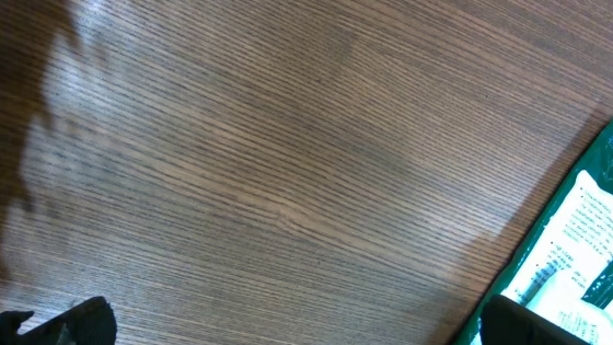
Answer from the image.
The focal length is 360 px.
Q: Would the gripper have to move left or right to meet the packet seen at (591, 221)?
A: Right.
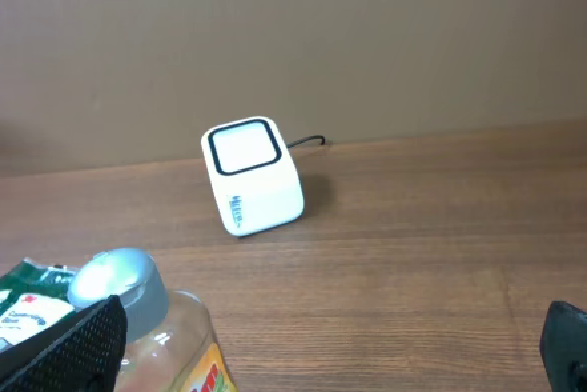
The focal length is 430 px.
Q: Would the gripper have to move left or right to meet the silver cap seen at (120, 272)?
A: Left.
